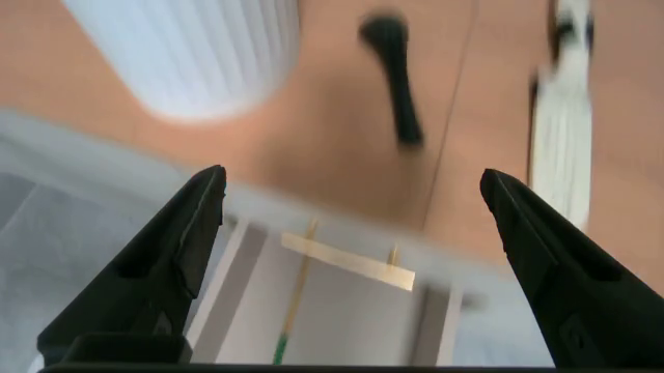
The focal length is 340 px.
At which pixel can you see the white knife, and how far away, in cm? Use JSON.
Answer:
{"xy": [565, 123], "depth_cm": 28.5}

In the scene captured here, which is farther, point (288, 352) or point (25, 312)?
point (25, 312)

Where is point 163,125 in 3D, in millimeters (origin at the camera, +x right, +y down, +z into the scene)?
(-138, -49, 282)

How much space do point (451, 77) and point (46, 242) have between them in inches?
48.39

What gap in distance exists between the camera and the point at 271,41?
253 millimetres

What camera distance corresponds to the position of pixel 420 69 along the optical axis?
31.4 cm

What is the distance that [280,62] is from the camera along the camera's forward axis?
10.98 inches

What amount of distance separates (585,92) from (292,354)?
0.552 metres

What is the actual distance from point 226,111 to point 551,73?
0.297 m

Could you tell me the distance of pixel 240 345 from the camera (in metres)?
0.584

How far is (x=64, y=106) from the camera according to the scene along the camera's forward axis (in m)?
0.289

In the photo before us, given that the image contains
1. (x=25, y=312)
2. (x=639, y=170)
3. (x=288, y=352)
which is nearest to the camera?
(x=639, y=170)

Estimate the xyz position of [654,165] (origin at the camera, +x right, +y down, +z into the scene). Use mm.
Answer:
(276, -17, 286)

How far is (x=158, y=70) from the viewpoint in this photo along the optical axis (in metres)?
0.226

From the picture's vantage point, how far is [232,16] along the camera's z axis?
21.0 cm

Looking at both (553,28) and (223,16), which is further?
(553,28)

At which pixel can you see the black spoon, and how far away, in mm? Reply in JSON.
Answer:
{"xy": [394, 88], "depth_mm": 292}

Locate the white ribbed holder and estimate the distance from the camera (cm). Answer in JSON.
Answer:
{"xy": [197, 52], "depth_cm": 21.7}

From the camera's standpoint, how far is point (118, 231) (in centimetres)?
103.2

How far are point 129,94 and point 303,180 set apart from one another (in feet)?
0.567
